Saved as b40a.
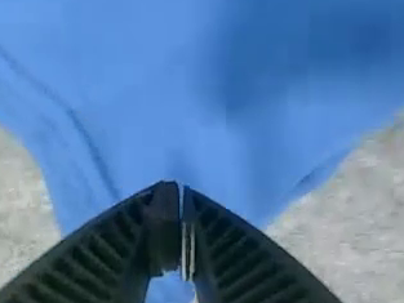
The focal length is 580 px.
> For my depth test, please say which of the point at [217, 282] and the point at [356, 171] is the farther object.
Between the point at [217, 282] and the point at [356, 171], the greater distance from the camera belongs to the point at [356, 171].
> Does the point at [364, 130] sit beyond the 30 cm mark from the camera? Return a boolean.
False
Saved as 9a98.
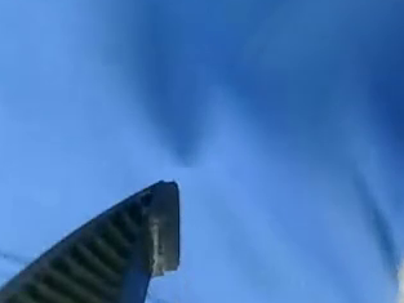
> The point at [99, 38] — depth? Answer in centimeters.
The point at [99, 38] sits 14 cm from the camera.
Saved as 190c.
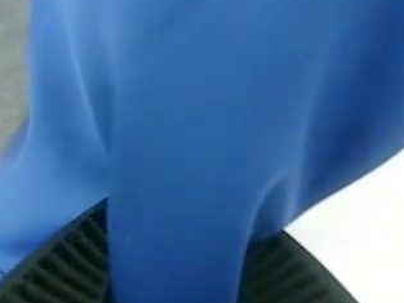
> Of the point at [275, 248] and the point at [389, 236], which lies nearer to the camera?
Weighing the point at [275, 248] against the point at [389, 236] for camera distance, the nearer is the point at [275, 248].
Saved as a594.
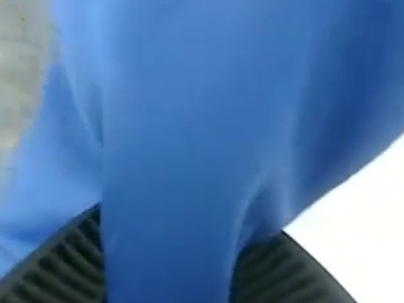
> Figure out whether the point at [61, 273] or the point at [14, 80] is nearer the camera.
Between the point at [14, 80] and the point at [61, 273], the one closer to the camera is the point at [61, 273].
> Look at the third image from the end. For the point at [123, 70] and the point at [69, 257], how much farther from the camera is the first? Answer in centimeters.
From the viewpoint, the point at [123, 70] is farther than the point at [69, 257] by approximately 4 cm.
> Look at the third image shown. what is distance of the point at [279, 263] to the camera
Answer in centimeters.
As far as I can tell, the point at [279, 263] is 11 cm from the camera.
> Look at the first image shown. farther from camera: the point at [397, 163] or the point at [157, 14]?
In terms of distance to the camera, between the point at [397, 163] and the point at [157, 14] the larger belongs to the point at [397, 163].
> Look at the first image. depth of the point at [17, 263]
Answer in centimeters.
The image puts the point at [17, 263] at a depth of 22 cm.
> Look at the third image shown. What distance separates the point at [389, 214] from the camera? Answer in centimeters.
From the lens, the point at [389, 214] is about 23 cm away.
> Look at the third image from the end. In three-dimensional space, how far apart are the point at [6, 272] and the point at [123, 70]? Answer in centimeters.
The real-world distance between the point at [6, 272] and the point at [123, 70] is approximately 7 cm.
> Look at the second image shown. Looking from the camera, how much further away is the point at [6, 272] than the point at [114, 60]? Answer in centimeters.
Relative to the camera, the point at [6, 272] is deeper than the point at [114, 60] by 3 cm.
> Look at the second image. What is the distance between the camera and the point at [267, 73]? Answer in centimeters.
The camera sees the point at [267, 73] at a depth of 14 cm.
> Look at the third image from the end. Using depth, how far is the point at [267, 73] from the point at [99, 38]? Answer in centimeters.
The estimated distance from the point at [99, 38] to the point at [267, 73] is 4 cm.
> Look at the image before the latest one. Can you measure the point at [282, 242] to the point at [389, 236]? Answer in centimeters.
The 3D distance between the point at [282, 242] and the point at [389, 236] comes to 13 cm.
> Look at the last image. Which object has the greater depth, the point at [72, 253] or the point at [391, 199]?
Between the point at [72, 253] and the point at [391, 199], the one lying at greater depth is the point at [391, 199].
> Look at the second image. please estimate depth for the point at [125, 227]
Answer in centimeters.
The point at [125, 227] has a depth from the camera of 12 cm.
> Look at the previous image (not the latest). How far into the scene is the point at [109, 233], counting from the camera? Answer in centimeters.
The camera sees the point at [109, 233] at a depth of 12 cm.
